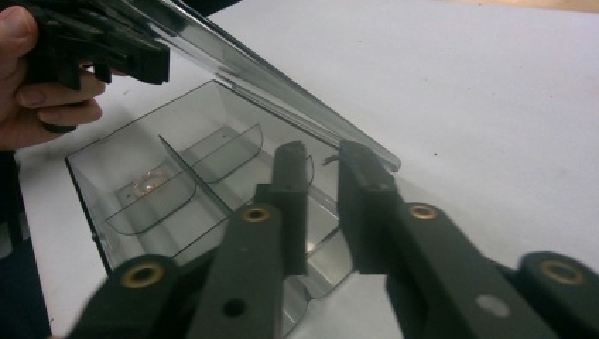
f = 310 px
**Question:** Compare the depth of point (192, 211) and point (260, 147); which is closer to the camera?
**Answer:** Checking point (192, 211) against point (260, 147), the one with less depth is point (192, 211).

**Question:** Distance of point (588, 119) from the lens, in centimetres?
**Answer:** In this image, the depth of point (588, 119) is roughly 20.4 cm.

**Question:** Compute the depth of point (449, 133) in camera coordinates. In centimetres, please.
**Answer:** Seen from the camera, point (449, 133) lies at a depth of 21.9 cm.

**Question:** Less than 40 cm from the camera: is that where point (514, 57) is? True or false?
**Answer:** true

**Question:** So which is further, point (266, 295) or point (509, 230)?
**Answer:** Of the two, point (266, 295) and point (509, 230), the farther is point (509, 230).

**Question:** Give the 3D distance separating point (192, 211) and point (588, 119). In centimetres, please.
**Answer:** The real-world distance between point (192, 211) and point (588, 119) is approximately 27.4 cm.

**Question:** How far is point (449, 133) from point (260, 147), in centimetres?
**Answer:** A string stretched from point (449, 133) to point (260, 147) would measure 14.1 cm.

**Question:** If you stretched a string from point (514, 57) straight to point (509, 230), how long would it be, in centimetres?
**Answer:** The distance of point (514, 57) from point (509, 230) is about 19.5 cm.

